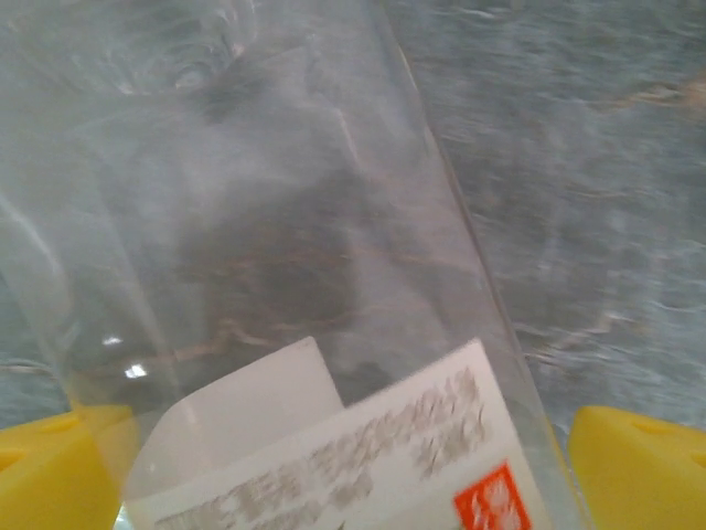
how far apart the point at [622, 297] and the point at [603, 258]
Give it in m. 0.013 m.
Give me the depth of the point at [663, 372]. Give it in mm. 128 mm.
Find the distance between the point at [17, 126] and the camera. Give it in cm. 9.8 cm.
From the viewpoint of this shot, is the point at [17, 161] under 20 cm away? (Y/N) Y.
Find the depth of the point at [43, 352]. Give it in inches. 4.0 in.
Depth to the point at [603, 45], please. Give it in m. 0.120 m.
